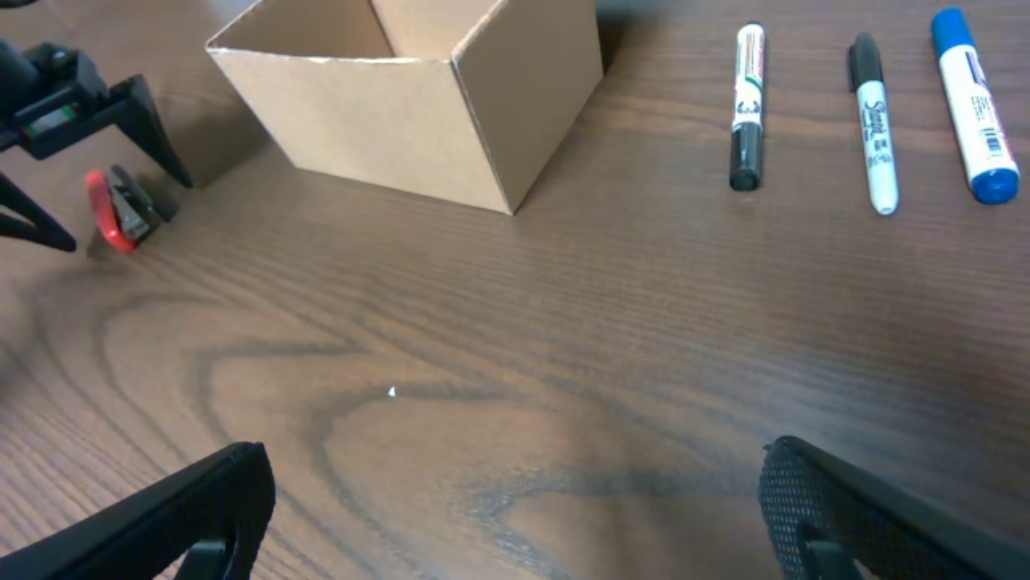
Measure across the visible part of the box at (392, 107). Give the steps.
Real size ≈ 21.2 cm
Endpoints: (251, 107), (581, 107)
Size in pixels = 581 − 251 = 330 px
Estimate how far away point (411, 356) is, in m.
0.259
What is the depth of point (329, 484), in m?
0.230
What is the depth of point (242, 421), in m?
0.264
